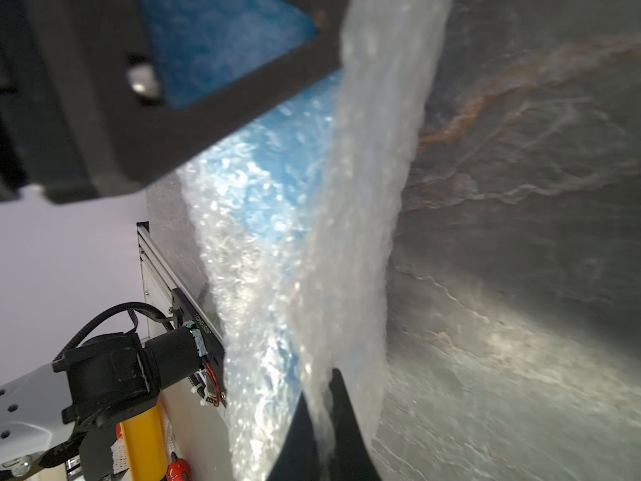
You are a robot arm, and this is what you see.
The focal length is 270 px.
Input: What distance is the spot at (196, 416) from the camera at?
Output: Approx. 48.4 centimetres
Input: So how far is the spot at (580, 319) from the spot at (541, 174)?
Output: Approx. 5.0 centimetres
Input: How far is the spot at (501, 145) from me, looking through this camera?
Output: Approx. 10.3 centimetres
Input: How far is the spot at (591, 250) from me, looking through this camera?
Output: Approx. 9.1 centimetres
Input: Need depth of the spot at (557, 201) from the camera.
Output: Approx. 9.5 centimetres
